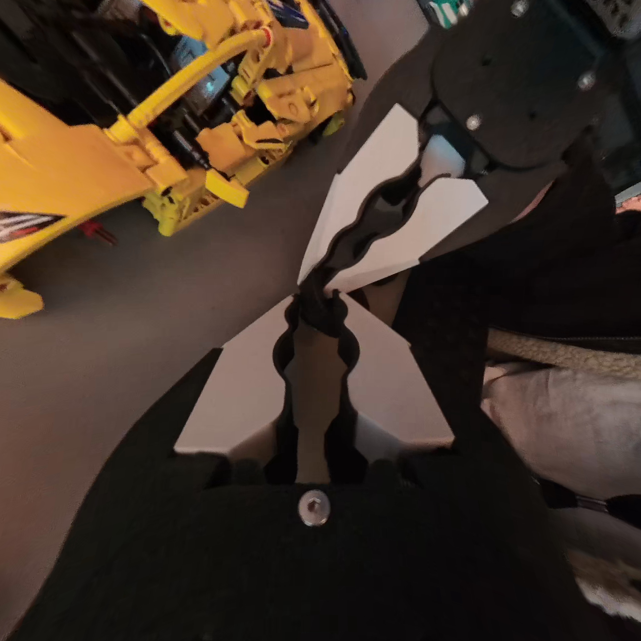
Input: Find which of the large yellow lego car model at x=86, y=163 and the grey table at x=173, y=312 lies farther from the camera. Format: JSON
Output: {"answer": "grey table"}
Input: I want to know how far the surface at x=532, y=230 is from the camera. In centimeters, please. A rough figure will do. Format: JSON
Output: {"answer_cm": 23}
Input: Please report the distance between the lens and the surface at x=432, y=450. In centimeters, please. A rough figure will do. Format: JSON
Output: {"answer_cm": 6}
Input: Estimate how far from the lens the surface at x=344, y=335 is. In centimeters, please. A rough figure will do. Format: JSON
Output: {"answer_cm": 11}
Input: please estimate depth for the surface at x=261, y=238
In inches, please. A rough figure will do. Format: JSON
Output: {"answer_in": 7}
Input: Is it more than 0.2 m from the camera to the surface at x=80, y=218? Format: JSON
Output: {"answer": false}
